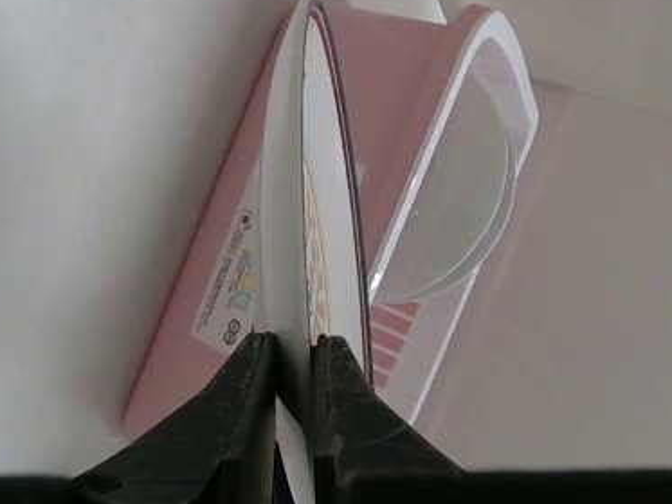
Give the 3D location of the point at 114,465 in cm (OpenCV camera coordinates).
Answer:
(-2.6, 2.5, 8.0)

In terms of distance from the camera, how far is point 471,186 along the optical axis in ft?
1.506

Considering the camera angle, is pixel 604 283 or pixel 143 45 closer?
pixel 143 45

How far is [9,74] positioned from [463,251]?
0.922ft

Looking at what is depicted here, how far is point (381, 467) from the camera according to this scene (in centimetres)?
7.7

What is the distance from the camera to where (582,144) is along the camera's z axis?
0.902 metres

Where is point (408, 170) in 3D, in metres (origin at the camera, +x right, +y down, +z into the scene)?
(0.043, -0.049, 0.427)

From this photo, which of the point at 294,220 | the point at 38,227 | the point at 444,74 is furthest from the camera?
the point at 444,74

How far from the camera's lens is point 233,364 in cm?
12.2

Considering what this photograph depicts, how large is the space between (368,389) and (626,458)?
0.838 metres

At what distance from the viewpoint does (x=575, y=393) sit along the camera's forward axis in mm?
868

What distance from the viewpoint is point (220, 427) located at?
3.62 inches

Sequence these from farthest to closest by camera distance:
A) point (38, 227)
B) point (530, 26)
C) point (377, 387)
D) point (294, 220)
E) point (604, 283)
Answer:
point (604, 283)
point (530, 26)
point (377, 387)
point (38, 227)
point (294, 220)

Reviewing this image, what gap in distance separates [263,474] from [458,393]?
2.792 feet

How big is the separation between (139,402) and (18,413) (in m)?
0.101

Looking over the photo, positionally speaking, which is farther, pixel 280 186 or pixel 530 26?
pixel 530 26

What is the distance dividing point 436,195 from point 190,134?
16.6 centimetres

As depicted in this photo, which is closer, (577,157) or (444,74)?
(444,74)

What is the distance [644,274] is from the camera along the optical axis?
85.7 centimetres

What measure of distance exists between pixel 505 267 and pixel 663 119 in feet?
0.857

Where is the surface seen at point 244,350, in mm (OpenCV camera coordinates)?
(-17, 18, 131)

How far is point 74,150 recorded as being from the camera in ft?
1.233

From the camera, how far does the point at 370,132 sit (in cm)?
45.5
